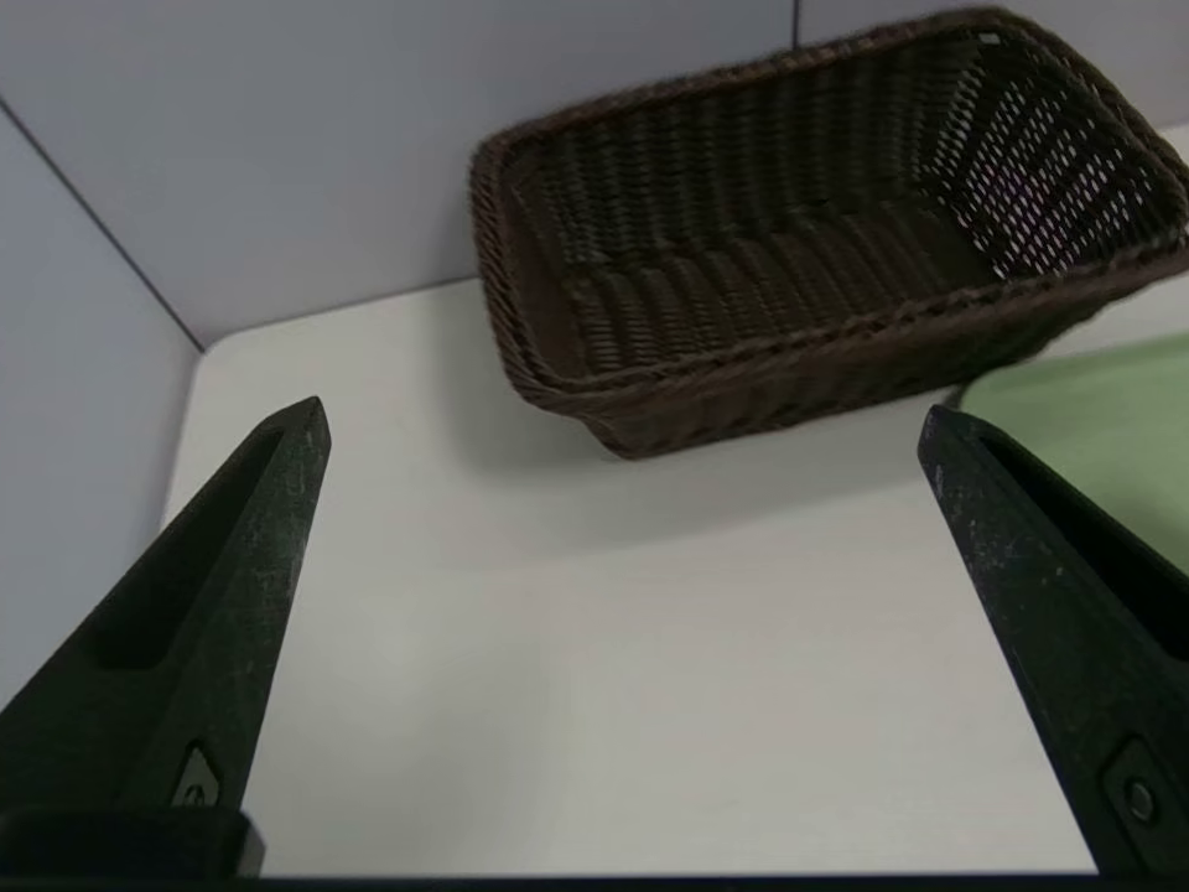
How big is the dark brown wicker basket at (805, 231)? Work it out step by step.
Physical size ≈ 29.9 cm
Opposite edges: (489, 312), (1165, 143)
Apparent size = √((1165 - 489)² + (312 - 143)²) = 697 px
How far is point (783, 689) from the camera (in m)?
0.338
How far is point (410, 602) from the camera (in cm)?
39.8
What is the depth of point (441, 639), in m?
0.383
